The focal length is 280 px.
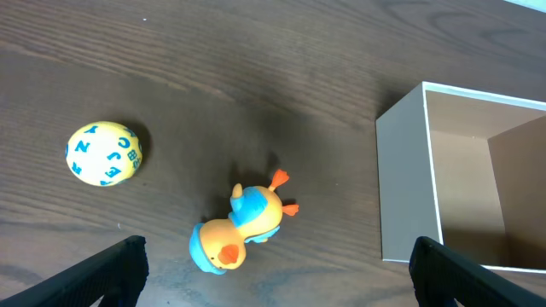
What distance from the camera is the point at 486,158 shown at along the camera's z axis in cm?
39.9

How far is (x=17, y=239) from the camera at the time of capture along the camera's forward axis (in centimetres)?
27.0

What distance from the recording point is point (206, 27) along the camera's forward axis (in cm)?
38.9

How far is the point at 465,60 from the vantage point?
0.462m

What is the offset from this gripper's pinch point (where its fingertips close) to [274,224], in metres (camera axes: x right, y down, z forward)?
(-0.001, 0.038, 0.186)

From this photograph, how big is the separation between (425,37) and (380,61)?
0.358 feet

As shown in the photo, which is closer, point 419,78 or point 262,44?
point 262,44

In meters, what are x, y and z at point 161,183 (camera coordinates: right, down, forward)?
(-0.129, 0.034, 0.312)

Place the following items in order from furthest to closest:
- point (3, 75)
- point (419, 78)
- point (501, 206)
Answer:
point (419, 78) > point (501, 206) > point (3, 75)

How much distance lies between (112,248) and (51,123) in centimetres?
31.5

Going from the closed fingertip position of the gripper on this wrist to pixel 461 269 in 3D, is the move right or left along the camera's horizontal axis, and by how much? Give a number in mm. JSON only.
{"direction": "right", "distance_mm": 48}

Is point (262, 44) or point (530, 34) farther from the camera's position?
point (530, 34)

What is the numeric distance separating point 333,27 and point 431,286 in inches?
16.67

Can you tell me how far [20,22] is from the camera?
1.123ft

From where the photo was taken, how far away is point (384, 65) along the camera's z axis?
1.397 ft

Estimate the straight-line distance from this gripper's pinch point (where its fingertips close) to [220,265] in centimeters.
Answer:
18.5

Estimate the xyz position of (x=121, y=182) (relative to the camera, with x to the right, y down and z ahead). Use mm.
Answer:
(-158, 29, 282)

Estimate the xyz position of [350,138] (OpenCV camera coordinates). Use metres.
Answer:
(0.100, -0.021, 0.374)

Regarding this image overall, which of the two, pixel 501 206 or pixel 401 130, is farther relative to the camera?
pixel 501 206

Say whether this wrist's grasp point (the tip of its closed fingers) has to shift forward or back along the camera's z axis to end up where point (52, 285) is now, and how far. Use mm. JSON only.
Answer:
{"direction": "back", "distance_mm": 34}

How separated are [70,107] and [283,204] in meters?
0.273

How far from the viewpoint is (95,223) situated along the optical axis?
287 millimetres

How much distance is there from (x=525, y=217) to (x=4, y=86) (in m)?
0.644

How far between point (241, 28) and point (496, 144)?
403mm

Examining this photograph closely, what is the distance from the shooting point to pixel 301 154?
35.4 centimetres

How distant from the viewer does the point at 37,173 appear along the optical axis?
0.291m

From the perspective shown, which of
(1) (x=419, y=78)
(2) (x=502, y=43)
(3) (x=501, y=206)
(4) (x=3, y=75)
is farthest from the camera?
(2) (x=502, y=43)
